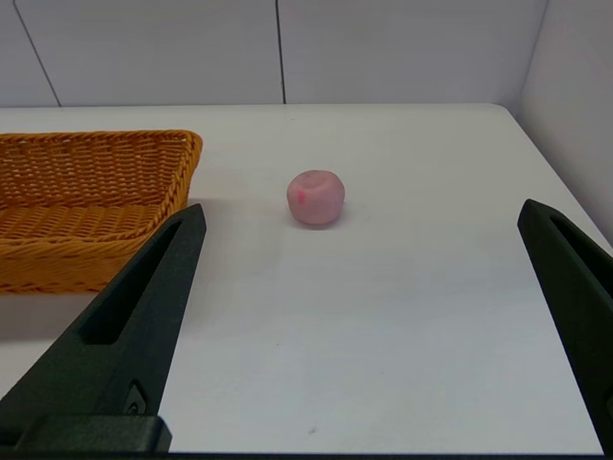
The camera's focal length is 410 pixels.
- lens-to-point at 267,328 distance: 335 millimetres
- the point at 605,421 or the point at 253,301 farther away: the point at 253,301
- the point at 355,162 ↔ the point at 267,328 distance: 279 millimetres
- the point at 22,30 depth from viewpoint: 656 millimetres
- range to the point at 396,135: 595 millimetres
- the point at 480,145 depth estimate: 560 millimetres
